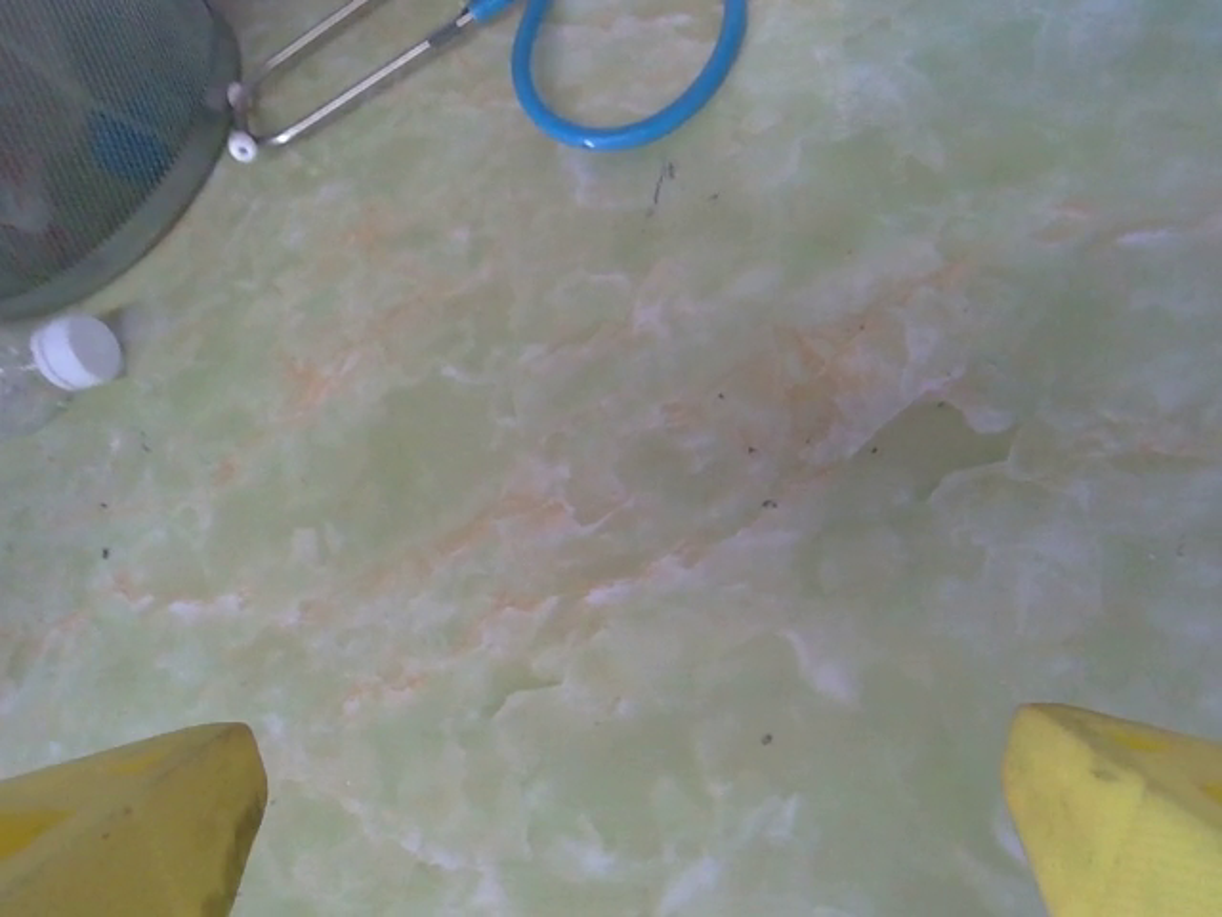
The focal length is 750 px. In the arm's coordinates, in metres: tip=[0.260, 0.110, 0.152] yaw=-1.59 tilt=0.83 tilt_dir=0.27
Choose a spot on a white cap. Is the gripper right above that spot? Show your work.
White cap: pixel (79, 354)
Where the gripper would land: (772, 738)
Gap right in the image ≈ -0.282 m
Gap up in the image ≈ 0.162 m
Image right, in the arm's axes = (cos(yaw), sin(yaw)) = (cos(-1.59), sin(-1.59)) = (-0.019, -1.000)
Image up, in the arm's axes = (-sin(yaw), cos(yaw)) = (1.000, -0.019)
Move = gap right × image right + gap up × image up = -0.282 × (-0.019, -1.000) + 0.162 × (1.000, -0.019) = (0.167, 0.279) m
Goal = tip + move = (0.260, 0.110) + (0.167, 0.279) = (0.427, 0.389) m
Length of the move = √(0.167² + 0.279²) = 0.325 m
Lined up (within 0.02 m)? 0.325 ≥ 0.02, so no
